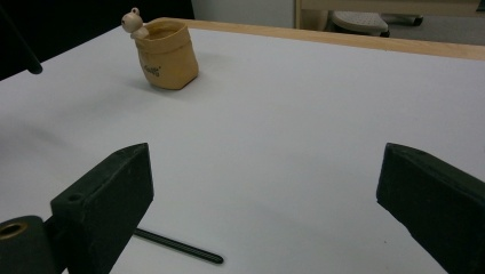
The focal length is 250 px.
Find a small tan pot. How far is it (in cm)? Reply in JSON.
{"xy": [168, 64], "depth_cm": 33.5}
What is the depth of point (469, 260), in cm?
6.2
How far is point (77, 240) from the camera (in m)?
0.057
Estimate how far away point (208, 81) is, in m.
0.371
